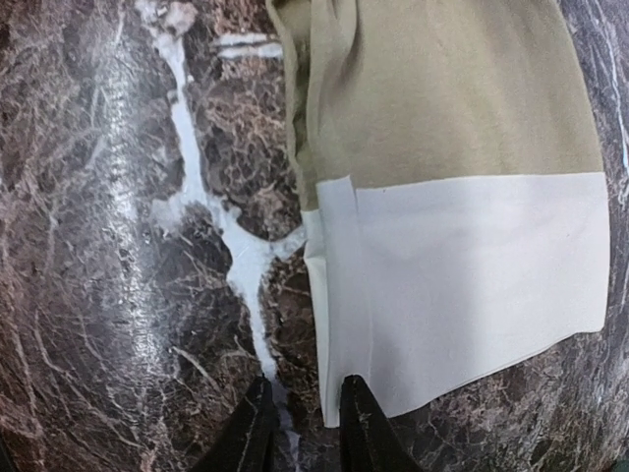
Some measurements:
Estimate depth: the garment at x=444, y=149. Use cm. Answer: 10.4 centimeters.
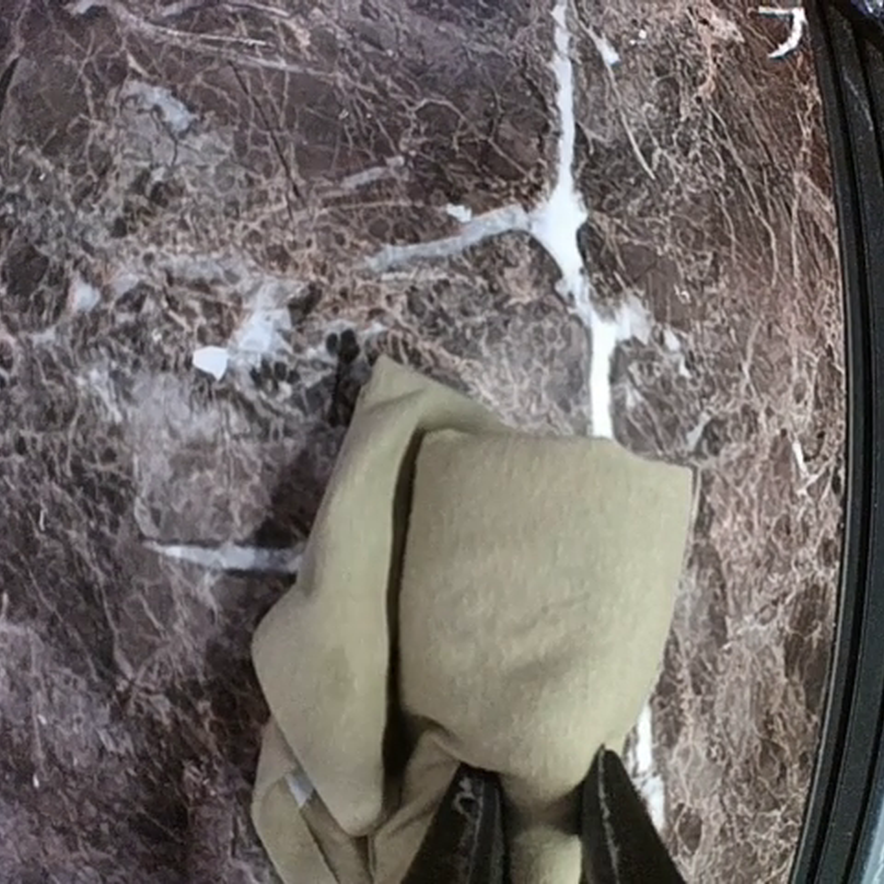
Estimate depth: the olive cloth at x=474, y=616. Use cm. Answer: 8.5 centimeters.
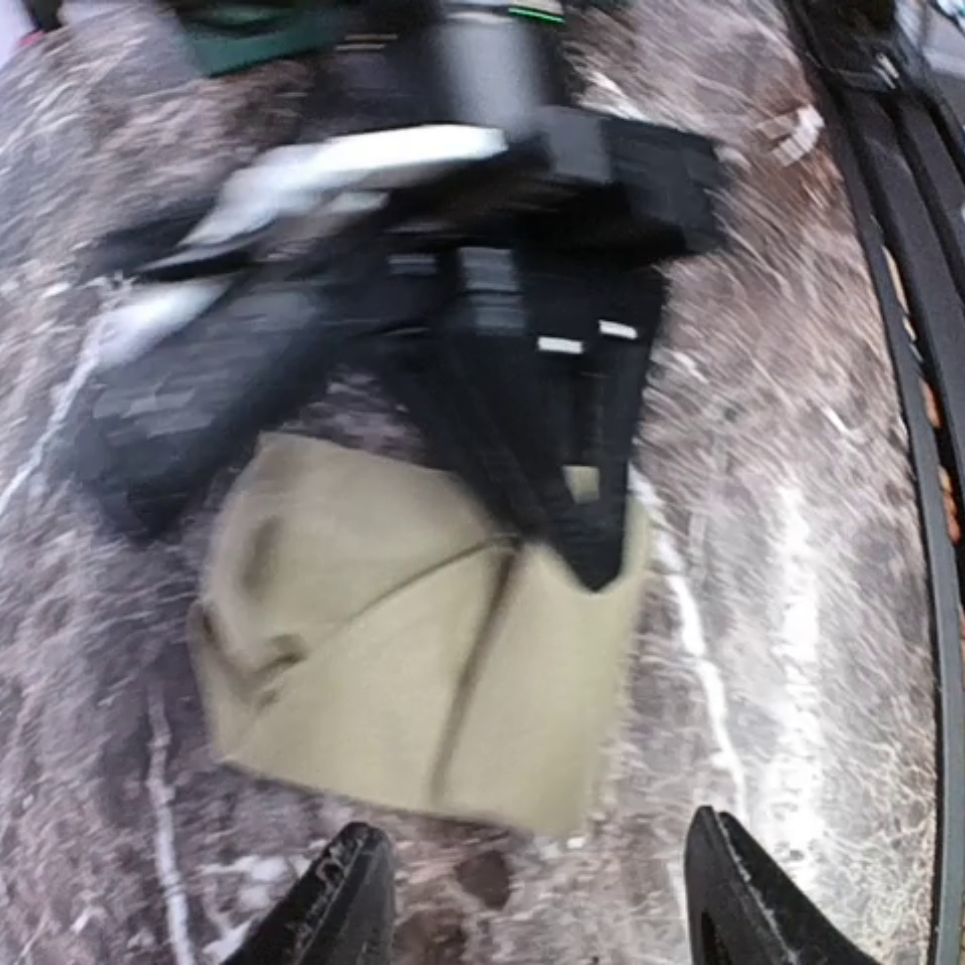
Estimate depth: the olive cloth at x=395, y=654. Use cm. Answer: 17.9 centimeters.
